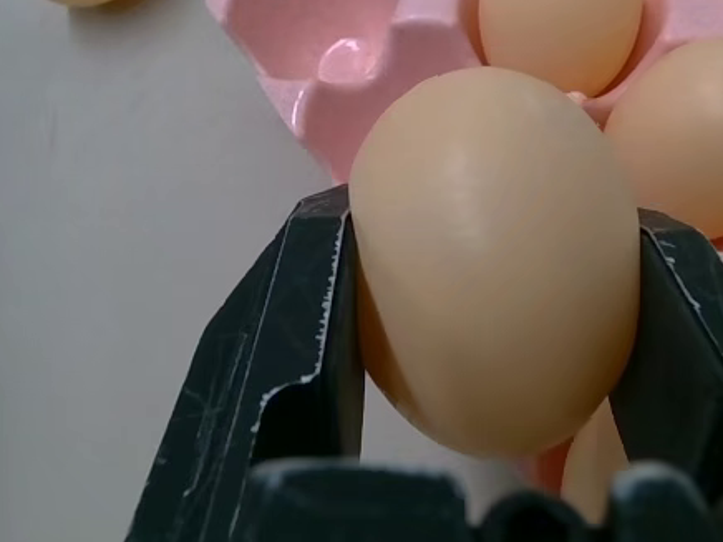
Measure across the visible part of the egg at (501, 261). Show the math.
Real span: about 3.2 cm
Opposite edges: (363, 275), (639, 249)
Span in the image = sqrt((639 - 363)^2 + (275 - 249)^2) = 277 px
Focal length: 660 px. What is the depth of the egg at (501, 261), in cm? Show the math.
Depth = focal length * real span / span in the image = 660 * 3.2 / 277 = 7.6 cm
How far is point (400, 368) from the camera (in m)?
0.075
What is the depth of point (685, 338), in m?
0.067
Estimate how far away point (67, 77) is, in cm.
21.2
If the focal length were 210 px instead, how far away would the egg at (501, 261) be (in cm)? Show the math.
Depth = focal length * real span / span in the image = 210 * 3.2 / 277 = 2.4 cm
